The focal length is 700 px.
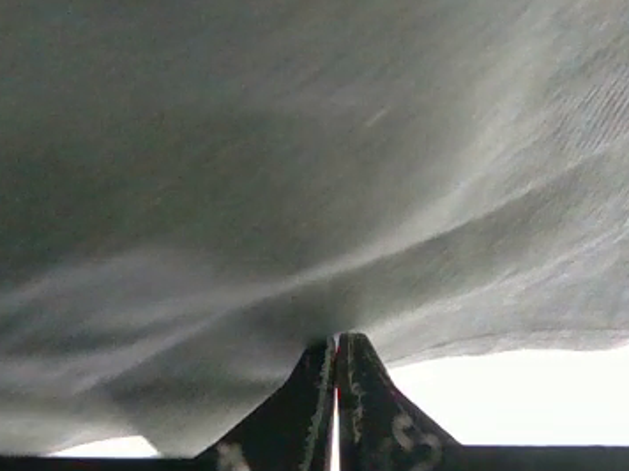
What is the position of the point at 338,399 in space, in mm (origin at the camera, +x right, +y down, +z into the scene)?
(4, 25, 106)

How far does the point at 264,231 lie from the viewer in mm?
111

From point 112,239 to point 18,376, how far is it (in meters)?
0.055

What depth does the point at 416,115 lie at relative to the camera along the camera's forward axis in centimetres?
9.3

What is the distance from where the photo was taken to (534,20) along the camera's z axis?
81 mm

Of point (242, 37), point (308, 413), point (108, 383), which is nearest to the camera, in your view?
point (242, 37)

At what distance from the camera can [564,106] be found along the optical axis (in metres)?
0.100

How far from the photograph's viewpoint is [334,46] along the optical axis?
0.258ft

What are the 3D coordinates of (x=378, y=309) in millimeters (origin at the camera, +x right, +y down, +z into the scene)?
(15, 17, 154)

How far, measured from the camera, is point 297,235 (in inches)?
4.53

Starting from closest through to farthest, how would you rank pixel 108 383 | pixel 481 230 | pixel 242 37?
pixel 242 37, pixel 481 230, pixel 108 383

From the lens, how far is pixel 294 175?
0.326 ft

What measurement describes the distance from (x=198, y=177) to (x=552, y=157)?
0.194ft

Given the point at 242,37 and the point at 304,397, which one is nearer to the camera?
the point at 242,37

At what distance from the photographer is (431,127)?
0.096m

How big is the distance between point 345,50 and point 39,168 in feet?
0.129

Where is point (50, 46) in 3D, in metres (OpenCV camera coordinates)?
(-0.026, -0.019, 0.070)

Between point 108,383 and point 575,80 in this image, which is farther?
point 108,383

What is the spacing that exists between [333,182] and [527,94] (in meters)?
0.030

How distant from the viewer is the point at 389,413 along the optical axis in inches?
3.70

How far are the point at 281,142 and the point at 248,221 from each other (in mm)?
20

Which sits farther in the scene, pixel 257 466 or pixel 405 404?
pixel 405 404

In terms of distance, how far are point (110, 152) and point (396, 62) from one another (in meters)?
0.036
